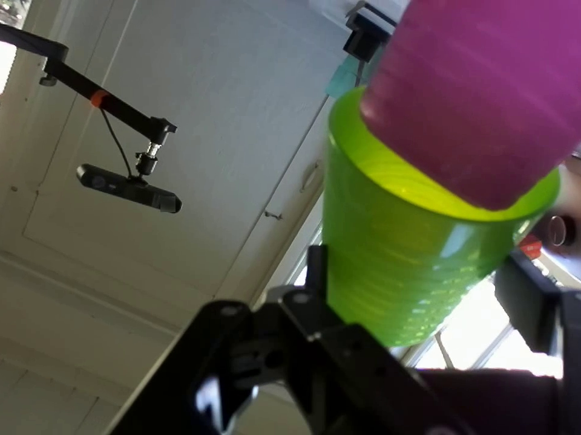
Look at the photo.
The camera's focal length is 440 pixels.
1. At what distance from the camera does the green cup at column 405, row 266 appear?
The range from the camera to the green cup at column 405, row 266 is 13.4 cm.
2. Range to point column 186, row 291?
Point column 186, row 291 appears at a camera distance of 164.2 cm.
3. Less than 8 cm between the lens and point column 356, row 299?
No
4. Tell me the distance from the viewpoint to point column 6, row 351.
Point column 6, row 351 has a depth from the camera of 166.6 cm.
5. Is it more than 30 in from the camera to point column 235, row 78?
Yes
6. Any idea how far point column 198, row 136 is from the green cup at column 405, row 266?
The actual distance between point column 198, row 136 and the green cup at column 405, row 266 is close to 136.8 cm.
